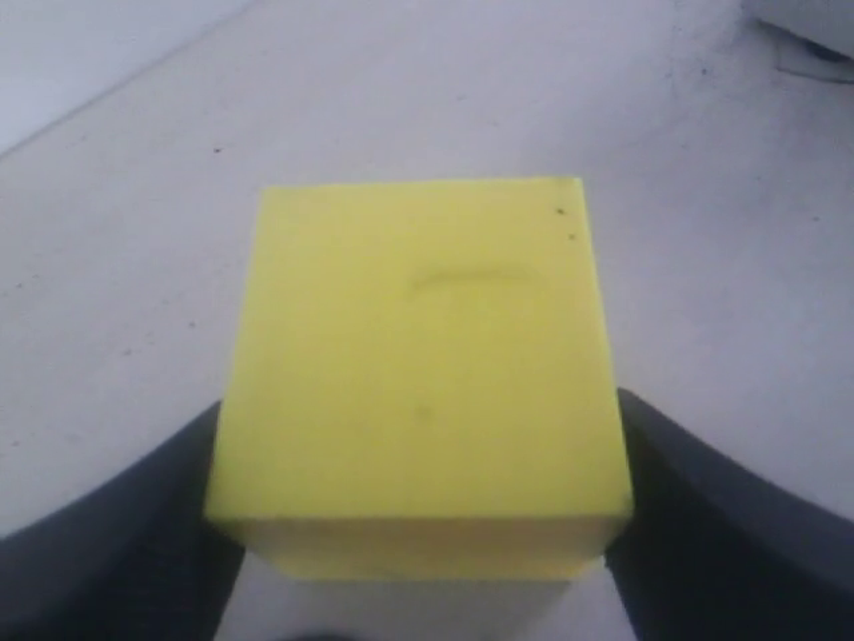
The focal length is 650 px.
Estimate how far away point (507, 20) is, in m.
0.249
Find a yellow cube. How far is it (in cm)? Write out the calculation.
Location: (420, 362)
Opposite edges: (231, 379), (613, 379)
Apparent span = 613 - 231 = 382 px
Actual span ~ 5.9 cm
Depth = focal length * actual span / apparent span = 650 * 5.9 / 382 = 10.0 cm
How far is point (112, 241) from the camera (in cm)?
21.1
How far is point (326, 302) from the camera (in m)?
0.108
